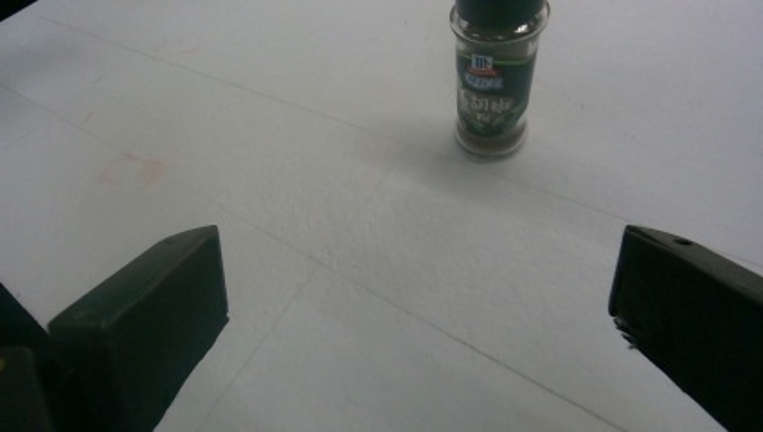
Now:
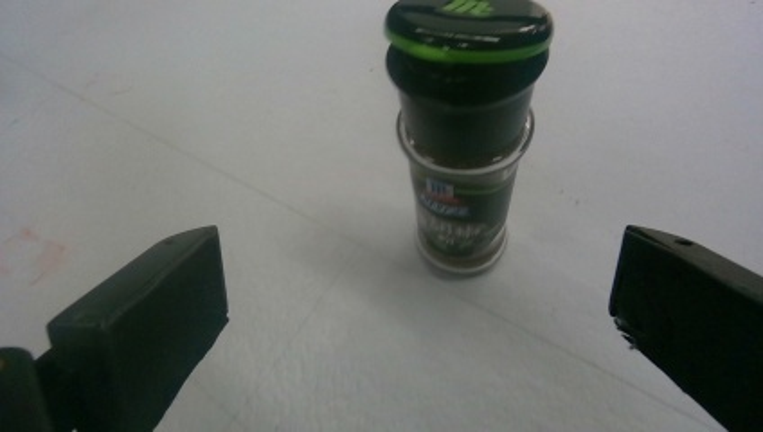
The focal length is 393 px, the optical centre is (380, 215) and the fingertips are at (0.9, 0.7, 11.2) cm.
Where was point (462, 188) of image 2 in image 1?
[499, 59]
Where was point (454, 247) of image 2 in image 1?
[489, 125]
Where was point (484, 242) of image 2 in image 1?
[512, 119]
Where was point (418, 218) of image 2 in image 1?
[459, 106]
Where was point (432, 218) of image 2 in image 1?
[473, 97]
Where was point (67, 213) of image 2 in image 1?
[159, 140]
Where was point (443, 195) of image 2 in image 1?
[484, 68]
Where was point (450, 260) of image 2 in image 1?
[484, 142]
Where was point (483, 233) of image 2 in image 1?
[511, 108]
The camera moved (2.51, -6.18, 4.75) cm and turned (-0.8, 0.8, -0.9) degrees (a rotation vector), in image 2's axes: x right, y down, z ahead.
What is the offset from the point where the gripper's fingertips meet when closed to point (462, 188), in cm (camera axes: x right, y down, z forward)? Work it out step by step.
In image 1: (499, 59)
Lens distortion: small
With the camera's turn undone = (499, 59) rotated by (0.8, -0.8, 0.9) degrees = (496, 55)
Disparity in y = 55 - 188 = -133 px
Pixels from centre = 55 - 215 = -160 px
Depth = (focal length * move down - pixels from centre * move ahead) / disparity = (393 * (-6.18) - (-160) * 4.75) / (-133) = (-2428.74 - (-760)) / (-133) = -1668.74 / (-133) = 12.5 cm
Right of the camera = (x - centre x) * depth / focal length = (462 - 380) * 12.5 / 393 = 2.6 cm
Down from the camera = (y - centre y) * depth / focal length = (188 - 215) * 12.5 / 393 = -0.9 cm
Offset = (right, down, depth) - fingertips = (2.6, -0.9, 12.5) - (0.9, 0.7, 11.2) = (1.7, -1.6, 1.3) cm
If I closed now, would that point be between the fingertips? no
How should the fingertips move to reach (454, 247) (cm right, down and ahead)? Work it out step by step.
In image 1: (489, 125)
Lens distortion: small
With the camera's turn undone = (489, 125) rotated by (0.8, -0.8, 0.9) degrees = (485, 121)
Disparity in y = 121 - 247 = -126 px
Pixels from centre = 121 - 215 = -94 px
Depth = (focal length * move down - pixels from centre * move ahead) / disparity = (393 * (-6.18) - (-94) * 4.75) / (-126) = (-2428.74 - (-446.5)) / (-126) = -1982.24 / (-126) = 15.7 cm
Right of the camera = (x - centre x) * depth / focal length = (454 - 380) * 15.7 / 393 = 3.0 cm
Down from the camera = (y - centre y) * depth / focal length = (247 - 215) * 15.7 / 393 = 1.3 cm
Offset = (right, down, depth) - fingertips = (3.0, 1.3, 15.7) - (0.9, 0.7, 11.2) = (2.1, 0.6, 4.5) cm
If I closed now, would that point be between the fingertips? no
